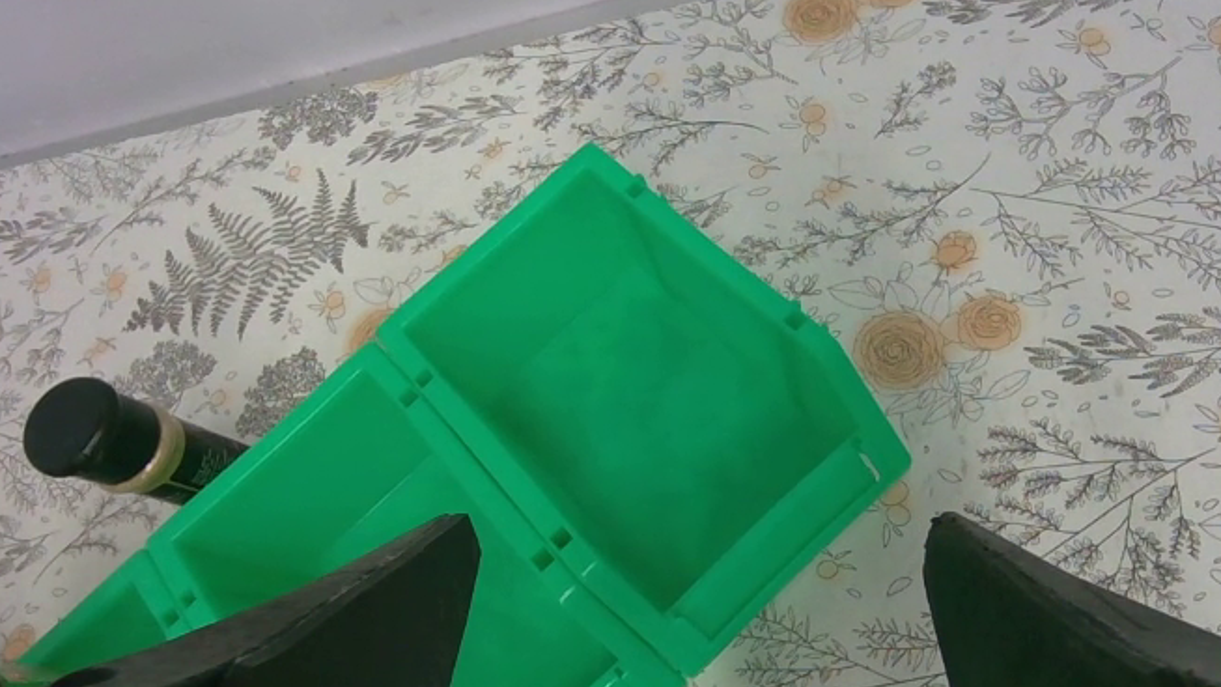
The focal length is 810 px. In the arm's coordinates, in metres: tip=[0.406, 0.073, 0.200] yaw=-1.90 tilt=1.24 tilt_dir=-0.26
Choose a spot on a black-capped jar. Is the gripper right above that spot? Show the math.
Black-capped jar: pixel (101, 437)
Where the gripper would land: (804, 643)
Offset right in the image: about -0.254 m
Offset up in the image: about 0.071 m
Image right, in the arm's axes = (cos(yaw), sin(yaw)) = (cos(-1.90), sin(-1.90)) = (-0.323, -0.946)
Image up, in the arm's axes = (-sin(yaw), cos(yaw)) = (0.946, -0.323)
Move = offset right * image right + offset up * image up = -0.254 * (-0.323, -0.946) + 0.071 * (0.946, -0.323) = (0.149, 0.217) m
Goal = tip + move = (0.406, 0.073) + (0.149, 0.217) = (0.555, 0.290) m
Length of the move = sqrt(0.149^2 + 0.217^2) = 0.263 m
Lined up (within 0.02 m)? 0.263 >= 0.02, so no
